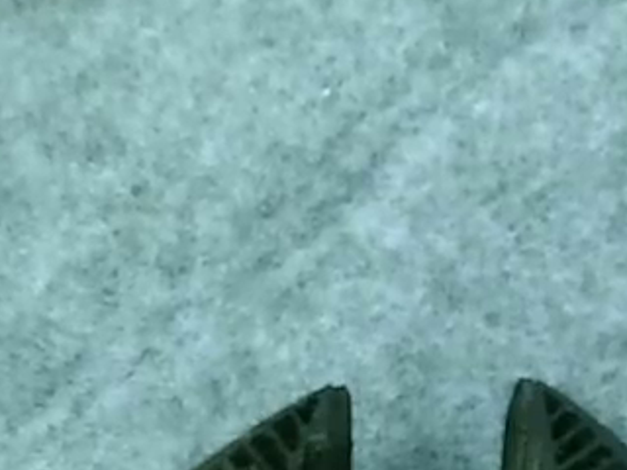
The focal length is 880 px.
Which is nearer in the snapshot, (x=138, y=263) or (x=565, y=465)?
(x=565, y=465)

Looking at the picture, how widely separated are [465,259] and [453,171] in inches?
0.53

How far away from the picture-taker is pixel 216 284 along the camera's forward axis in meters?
0.144

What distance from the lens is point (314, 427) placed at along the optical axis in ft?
0.374

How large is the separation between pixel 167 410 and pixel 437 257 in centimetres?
5.1

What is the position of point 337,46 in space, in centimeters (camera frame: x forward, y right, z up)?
(13.9, 0.4, 2.9)

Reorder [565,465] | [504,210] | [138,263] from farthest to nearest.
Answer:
[138,263]
[504,210]
[565,465]

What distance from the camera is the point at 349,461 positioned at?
0.379 feet

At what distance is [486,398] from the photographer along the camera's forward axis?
128 mm

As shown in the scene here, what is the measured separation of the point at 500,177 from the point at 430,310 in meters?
0.023

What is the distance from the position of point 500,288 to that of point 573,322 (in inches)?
0.46

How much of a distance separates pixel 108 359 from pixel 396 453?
1.99 inches

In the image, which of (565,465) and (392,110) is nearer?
(565,465)

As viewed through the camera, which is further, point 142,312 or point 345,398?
point 142,312

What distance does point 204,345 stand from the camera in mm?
144

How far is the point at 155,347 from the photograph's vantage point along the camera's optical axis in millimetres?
147

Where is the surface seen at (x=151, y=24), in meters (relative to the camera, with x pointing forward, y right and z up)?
(0.150, -0.026, 0.034)

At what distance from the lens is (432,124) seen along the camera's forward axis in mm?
133

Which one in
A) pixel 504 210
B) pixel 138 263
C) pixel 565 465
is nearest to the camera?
pixel 565 465

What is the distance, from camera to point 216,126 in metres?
0.145

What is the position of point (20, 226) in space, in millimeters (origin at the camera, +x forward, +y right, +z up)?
(157, -49, 1)

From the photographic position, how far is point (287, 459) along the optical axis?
10.9 cm
